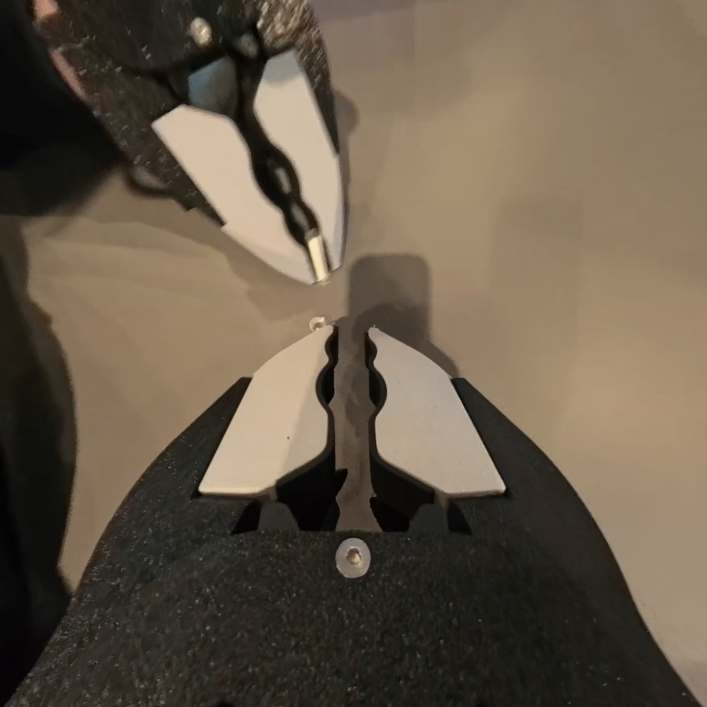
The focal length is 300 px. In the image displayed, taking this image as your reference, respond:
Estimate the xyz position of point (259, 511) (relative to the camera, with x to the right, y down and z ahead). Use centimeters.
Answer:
(-2.0, 3.3, 6.2)

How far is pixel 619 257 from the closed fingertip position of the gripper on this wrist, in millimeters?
171

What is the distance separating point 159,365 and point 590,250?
0.266 m

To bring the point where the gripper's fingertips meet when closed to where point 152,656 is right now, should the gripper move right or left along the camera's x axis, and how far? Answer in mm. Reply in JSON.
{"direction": "left", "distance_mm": 26}

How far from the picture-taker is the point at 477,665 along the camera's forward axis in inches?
1.50

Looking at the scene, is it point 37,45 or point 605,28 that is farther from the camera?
point 605,28

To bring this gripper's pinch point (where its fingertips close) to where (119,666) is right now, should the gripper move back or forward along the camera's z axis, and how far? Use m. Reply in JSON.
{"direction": "back", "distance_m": 0.105}

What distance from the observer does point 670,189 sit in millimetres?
185

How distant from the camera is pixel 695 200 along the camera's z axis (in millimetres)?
183

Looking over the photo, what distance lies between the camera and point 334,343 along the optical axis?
124 mm

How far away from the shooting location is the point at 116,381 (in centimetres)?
17.1

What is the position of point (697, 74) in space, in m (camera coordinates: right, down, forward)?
(0.229, -0.186, 0.198)

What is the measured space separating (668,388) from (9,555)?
1.183 ft

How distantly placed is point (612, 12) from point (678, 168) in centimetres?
12.6

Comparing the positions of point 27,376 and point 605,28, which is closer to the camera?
point 27,376

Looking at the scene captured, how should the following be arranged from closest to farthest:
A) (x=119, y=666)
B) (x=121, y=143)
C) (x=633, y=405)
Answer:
(x=119, y=666)
(x=121, y=143)
(x=633, y=405)

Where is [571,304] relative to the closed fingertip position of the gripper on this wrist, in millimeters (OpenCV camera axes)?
(128, -19, 31)

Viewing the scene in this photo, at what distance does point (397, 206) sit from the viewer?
0.612ft

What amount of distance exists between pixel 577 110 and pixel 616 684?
28.0cm

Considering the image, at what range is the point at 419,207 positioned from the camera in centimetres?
18.6

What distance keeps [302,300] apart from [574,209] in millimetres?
177

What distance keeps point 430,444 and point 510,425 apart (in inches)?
0.92

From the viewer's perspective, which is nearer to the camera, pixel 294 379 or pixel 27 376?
pixel 294 379

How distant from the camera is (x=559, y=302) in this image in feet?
0.573

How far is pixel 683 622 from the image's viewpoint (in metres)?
0.146

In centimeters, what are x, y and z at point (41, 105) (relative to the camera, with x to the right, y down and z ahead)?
(-17.3, -13.8, 16.4)

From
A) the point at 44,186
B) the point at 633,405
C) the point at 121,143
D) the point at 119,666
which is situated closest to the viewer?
the point at 119,666
